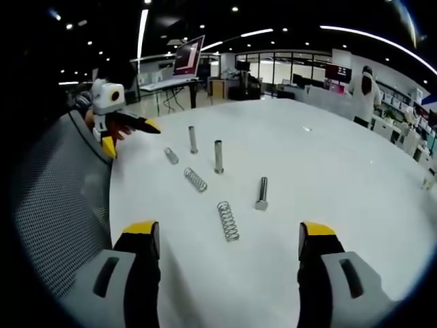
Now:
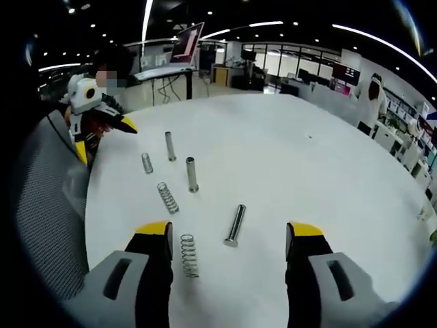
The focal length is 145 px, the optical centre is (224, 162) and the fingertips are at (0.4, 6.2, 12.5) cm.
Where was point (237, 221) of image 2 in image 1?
[262, 188]
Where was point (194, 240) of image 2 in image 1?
[229, 207]
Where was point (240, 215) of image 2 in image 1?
[264, 182]
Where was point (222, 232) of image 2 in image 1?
[251, 200]
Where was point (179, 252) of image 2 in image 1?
[216, 219]
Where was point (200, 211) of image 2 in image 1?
[228, 186]
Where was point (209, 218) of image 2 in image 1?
[237, 190]
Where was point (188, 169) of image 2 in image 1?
[216, 149]
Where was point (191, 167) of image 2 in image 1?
[218, 147]
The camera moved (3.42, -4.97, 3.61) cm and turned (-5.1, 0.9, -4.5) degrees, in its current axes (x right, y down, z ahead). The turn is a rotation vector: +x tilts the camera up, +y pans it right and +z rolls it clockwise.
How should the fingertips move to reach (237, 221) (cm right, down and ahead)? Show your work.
In image 1: (262, 188)
Lens distortion: small
With the camera's turn undone = (262, 188) rotated by (5.1, -0.9, 4.5) degrees = (257, 178)
Disparity in y = 178 − 221 = -43 px
Pixels from centre = 178 − 162 = 16 px
Depth = (focal length × move down − pixels from centre × move ahead) / disparity = (145 × (-4.97) − 16 × 3.61) / (-43) = (-720.65 − 57.76) / (-43) = -778.41 / (-43) = 18.1 cm
Right of the camera ≈ 1.8 cm
Down from the camera ≈ 7.9 cm
From the fingertips = (right, down, depth) − fingertips = (1.8, 7.9, 18.1) − (0.4, 6.2, 12.5) = (1.4, 1.7, 5.6) cm
Would closing now pinch that exact spot? no
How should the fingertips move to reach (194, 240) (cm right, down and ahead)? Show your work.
In image 1: (229, 207)
Lens distortion: too large to triangulate
Depth ≈ 15.7 cm
Right of the camera ≈ -3.7 cm
Down from the camera ≈ 9.6 cm
From the fingertips = (right, down, depth) − fingertips = (-3.7, 9.6, 15.7) − (0.4, 6.2, 12.5) = (-4.1, 3.4, 3.2) cm
Would closing now pinch that exact spot? no
